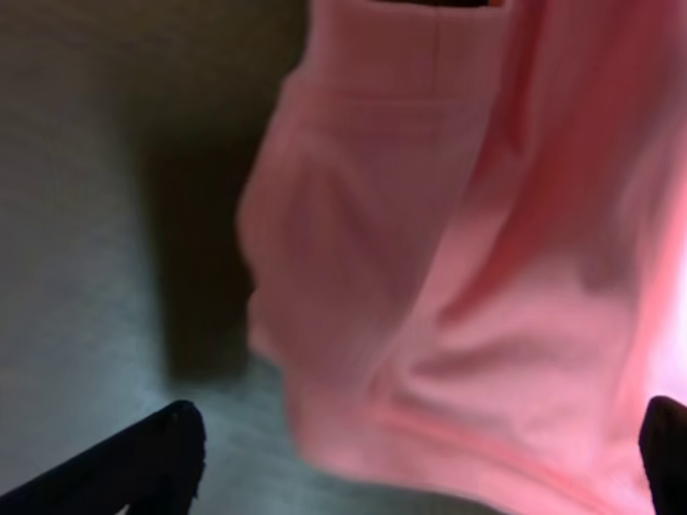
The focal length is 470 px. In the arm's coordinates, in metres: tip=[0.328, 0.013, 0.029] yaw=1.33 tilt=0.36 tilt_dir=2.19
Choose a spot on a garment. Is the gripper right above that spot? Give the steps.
Garment: at (554, 221)
Where the gripper would land: (376, 351)
Gap right in the image ≈ 0.054 m
Gap up in the image ≈ 0.037 m
Image right, in the arm's axes = (cos(yaw), sin(yaw)) = (cos(1.33), sin(1.33)) = (0.238, 0.971)
Image up, in the arm's axes = (-sin(yaw), cos(yaw)) = (-0.971, 0.238)
Move = gap right × image right + gap up × image up = 0.054 × (0.238, 0.971) + 0.037 × (-0.971, 0.238) = (-0.023, 0.061) m
New position = tip + move = (0.328, 0.013) + (-0.023, 0.061) = (0.305, 0.074) m
Length of the move = √((-0.023)² + 0.061²) = 0.065 m
Lined up (within 0.02 m)? 0.065 ≥ 0.02, so no
